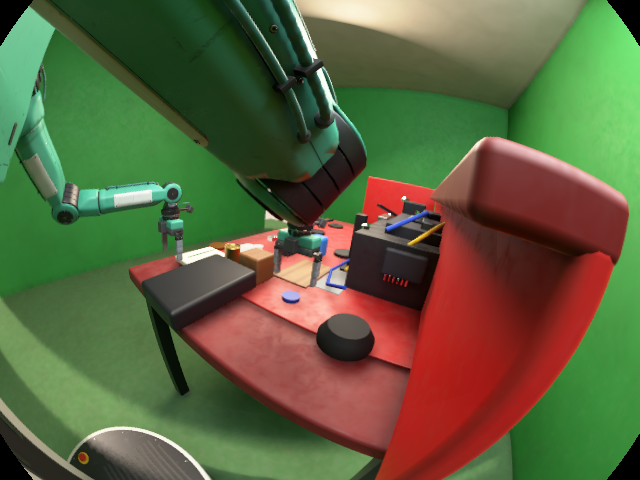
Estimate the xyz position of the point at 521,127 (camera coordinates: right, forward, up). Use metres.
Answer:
(2.225, 1.550, 1.242)

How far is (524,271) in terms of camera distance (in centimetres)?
9.9

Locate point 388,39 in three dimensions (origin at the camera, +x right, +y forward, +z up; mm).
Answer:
(654, 1476, 1915)

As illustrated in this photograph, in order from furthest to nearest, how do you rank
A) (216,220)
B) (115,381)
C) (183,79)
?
(216,220) → (115,381) → (183,79)

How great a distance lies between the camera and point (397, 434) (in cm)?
22.9

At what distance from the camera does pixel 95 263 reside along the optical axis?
157.6 centimetres

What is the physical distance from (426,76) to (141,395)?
3.773m

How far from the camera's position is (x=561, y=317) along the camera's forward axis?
56mm

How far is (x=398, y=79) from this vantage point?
2295 mm

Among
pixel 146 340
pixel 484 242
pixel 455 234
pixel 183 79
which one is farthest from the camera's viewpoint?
pixel 146 340

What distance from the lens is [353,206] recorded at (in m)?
3.270

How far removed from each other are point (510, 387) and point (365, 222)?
0.799 metres

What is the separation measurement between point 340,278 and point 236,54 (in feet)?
2.641

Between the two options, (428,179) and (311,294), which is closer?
(311,294)

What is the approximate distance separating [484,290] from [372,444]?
11.86 inches

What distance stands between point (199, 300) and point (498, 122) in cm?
354.8

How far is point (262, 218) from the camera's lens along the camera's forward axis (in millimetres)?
4115

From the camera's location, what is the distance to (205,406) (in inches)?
31.56

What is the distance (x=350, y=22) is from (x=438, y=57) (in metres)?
0.954

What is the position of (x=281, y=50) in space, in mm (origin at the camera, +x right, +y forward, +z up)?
(-16, 71, 80)

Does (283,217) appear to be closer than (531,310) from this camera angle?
No

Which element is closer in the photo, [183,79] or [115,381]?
[183,79]

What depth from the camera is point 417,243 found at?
69.5 centimetres
